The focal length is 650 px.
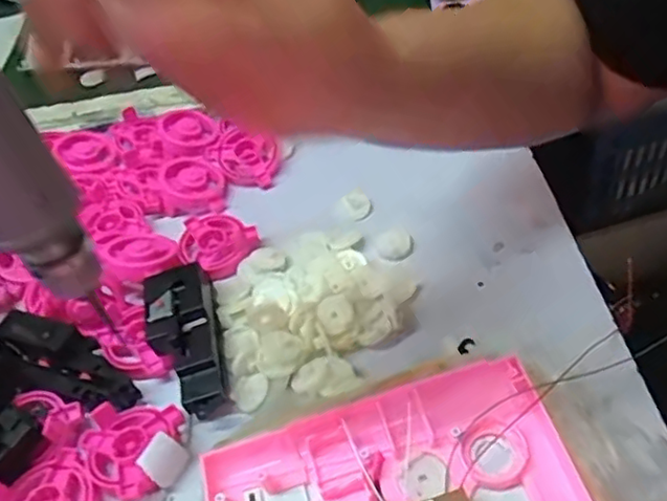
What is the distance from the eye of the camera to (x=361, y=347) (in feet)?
1.26

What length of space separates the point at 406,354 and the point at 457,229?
105mm

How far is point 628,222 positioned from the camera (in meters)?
1.00

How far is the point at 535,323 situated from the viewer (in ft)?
1.25

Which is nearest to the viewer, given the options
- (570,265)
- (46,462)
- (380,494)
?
(380,494)

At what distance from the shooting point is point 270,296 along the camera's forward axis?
418mm

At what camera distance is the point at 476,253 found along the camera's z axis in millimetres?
430

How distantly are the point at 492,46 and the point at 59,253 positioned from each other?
0.22 m

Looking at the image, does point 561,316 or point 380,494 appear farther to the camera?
point 561,316

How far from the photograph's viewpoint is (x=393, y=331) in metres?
0.39

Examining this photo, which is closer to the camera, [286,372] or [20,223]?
[20,223]

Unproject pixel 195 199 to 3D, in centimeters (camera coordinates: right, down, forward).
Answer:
(-10.2, -3.8, 48.8)

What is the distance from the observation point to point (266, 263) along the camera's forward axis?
44.2cm

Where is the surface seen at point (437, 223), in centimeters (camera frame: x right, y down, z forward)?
(7.2, -1.9, 45.2)

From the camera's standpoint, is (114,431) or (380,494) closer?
(380,494)

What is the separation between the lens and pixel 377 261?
428 millimetres

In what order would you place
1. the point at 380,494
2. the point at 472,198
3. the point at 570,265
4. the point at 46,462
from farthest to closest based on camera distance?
the point at 472,198 → the point at 570,265 → the point at 46,462 → the point at 380,494

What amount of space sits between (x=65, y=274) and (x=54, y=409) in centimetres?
19.1

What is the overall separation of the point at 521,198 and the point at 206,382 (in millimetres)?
242

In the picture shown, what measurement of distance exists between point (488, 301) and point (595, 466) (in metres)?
0.14

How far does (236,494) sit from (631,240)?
0.86 m

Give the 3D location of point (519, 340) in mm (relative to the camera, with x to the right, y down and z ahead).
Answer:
(109, 52, 378)

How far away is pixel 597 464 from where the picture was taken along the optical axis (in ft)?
0.94
